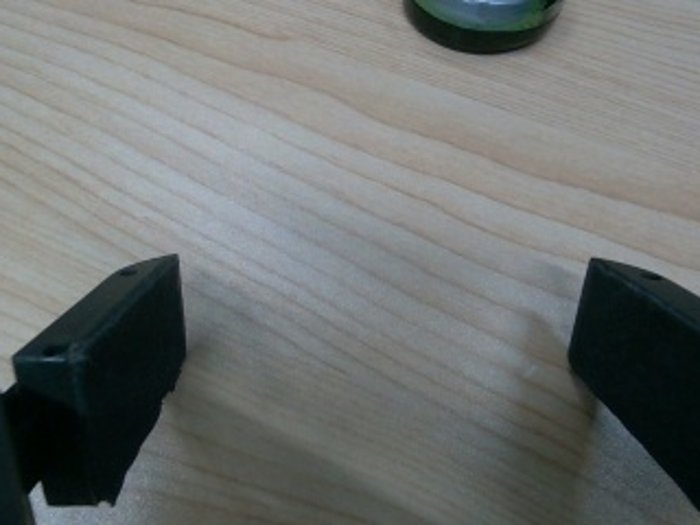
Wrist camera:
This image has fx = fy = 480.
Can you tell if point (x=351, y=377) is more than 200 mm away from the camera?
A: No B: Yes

A

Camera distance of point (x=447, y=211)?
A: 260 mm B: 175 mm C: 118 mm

C

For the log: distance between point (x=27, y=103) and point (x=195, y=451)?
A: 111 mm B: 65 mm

A

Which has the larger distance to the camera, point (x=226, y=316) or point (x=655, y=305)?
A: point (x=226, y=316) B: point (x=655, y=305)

A

